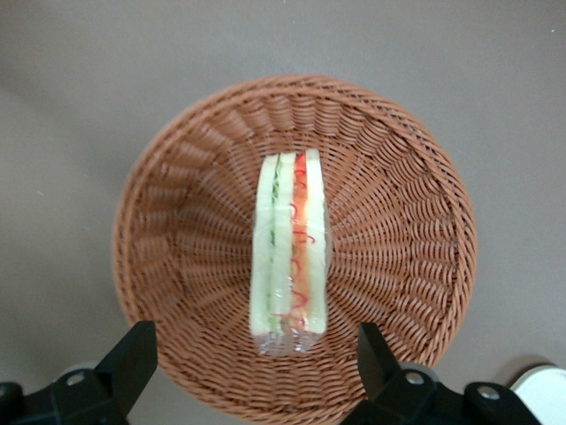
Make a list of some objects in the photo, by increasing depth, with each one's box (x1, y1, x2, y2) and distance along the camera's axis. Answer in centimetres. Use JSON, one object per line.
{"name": "wrapped sandwich", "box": [249, 150, 332, 356], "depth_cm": 22.6}
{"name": "brown wicker basket", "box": [113, 75, 477, 424], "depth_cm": 31.4}

